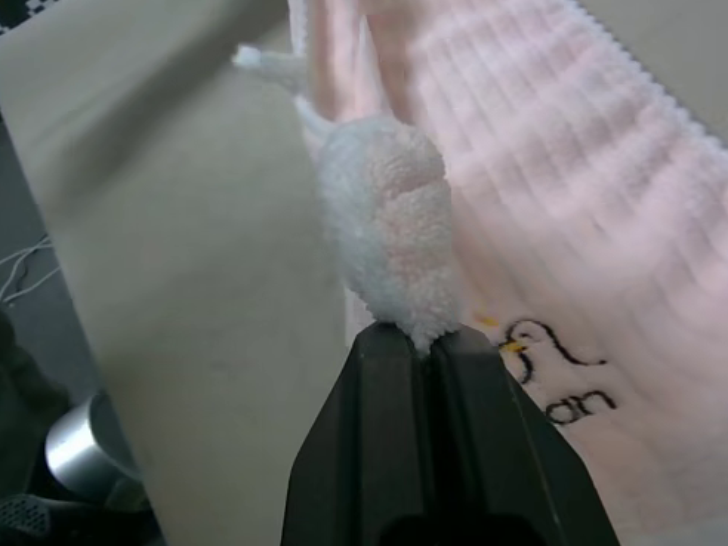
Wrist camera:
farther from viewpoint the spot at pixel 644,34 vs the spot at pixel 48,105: The spot at pixel 48,105.
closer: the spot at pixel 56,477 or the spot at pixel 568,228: The spot at pixel 568,228.
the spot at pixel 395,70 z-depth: 271 millimeters.
